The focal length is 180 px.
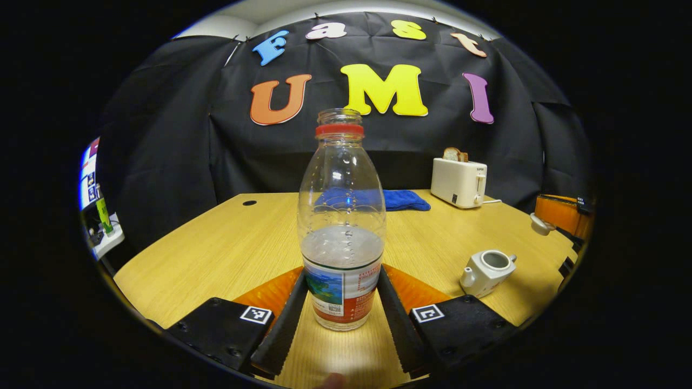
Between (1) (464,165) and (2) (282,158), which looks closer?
(1) (464,165)

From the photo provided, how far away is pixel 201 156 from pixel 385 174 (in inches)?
32.64

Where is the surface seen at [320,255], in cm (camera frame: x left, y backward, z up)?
(1.5, -10.0, -4.0)

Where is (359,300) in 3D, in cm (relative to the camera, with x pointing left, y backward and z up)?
(-1.1, -10.9, -8.7)

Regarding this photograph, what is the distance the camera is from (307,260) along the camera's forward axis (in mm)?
107

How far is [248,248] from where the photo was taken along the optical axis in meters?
0.268

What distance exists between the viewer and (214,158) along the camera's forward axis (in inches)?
24.78

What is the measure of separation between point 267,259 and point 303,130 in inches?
21.19

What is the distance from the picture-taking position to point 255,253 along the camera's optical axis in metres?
0.256

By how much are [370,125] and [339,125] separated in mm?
534

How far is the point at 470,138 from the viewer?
1.822 feet

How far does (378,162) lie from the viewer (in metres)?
0.600

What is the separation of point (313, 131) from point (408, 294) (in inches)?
25.00

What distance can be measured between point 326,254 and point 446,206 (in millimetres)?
471

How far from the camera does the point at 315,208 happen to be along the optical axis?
99 mm

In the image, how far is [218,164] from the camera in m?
0.644

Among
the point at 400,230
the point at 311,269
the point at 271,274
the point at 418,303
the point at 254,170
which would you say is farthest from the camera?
the point at 254,170

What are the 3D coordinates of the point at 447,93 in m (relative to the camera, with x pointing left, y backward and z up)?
(-0.429, -0.496, 0.499)

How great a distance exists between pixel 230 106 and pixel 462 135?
1.058 meters

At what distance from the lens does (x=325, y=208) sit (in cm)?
9.7

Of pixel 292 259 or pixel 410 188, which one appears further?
pixel 410 188

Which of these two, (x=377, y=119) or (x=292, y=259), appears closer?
(x=292, y=259)

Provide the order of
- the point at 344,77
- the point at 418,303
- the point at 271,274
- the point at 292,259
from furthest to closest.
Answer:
the point at 344,77
the point at 292,259
the point at 271,274
the point at 418,303
